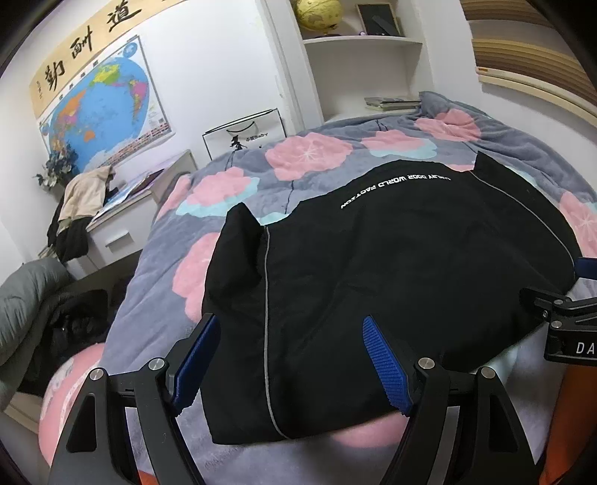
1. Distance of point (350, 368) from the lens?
about 15.1 cm
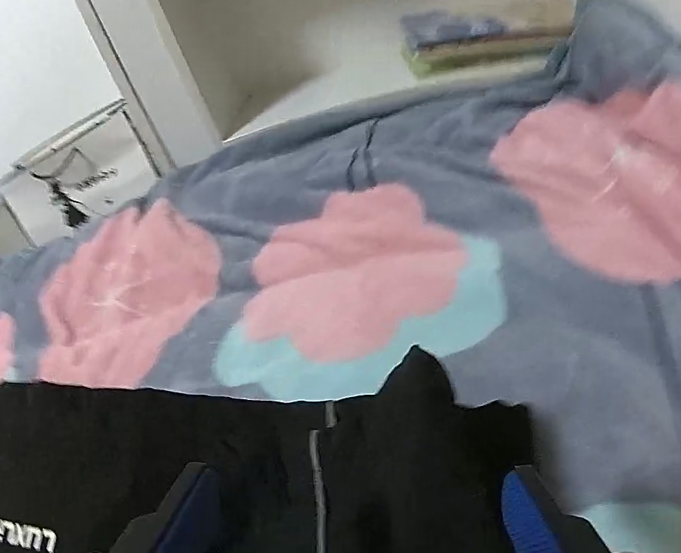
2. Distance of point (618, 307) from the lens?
about 28.6 cm
